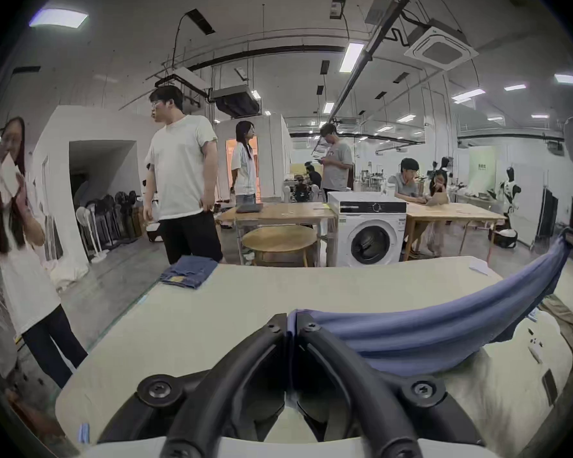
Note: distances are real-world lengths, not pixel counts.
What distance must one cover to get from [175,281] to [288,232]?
1.313 m

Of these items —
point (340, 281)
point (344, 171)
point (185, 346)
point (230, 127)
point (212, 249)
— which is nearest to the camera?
point (185, 346)

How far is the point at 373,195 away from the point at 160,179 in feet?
5.394

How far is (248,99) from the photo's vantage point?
166.82 inches

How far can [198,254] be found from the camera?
3.713 ft

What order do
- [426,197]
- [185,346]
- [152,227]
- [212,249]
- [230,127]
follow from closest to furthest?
[185,346] < [212,249] < [426,197] < [152,227] < [230,127]

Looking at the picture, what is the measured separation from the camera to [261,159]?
588.5 cm

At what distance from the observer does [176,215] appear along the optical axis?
1.024 metres

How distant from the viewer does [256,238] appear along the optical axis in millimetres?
1829

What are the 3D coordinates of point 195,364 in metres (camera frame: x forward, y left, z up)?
(0.393, 0.263, -0.388)

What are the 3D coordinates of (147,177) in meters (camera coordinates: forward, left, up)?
(1.045, 0.996, 0.374)

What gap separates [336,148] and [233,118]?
5.014 m

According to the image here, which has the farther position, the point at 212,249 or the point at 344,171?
the point at 344,171

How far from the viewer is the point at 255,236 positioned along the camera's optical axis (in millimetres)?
1872

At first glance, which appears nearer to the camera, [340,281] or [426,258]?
[340,281]

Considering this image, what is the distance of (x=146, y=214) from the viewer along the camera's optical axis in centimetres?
104.0

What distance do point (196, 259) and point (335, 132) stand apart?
2.122 m

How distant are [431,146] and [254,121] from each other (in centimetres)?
619.5

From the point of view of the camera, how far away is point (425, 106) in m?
4.287

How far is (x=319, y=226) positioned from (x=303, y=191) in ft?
3.802

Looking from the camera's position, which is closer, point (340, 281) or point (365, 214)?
point (340, 281)

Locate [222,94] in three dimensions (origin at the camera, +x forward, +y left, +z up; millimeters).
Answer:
(3901, 1713, 3617)

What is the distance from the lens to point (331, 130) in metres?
2.062
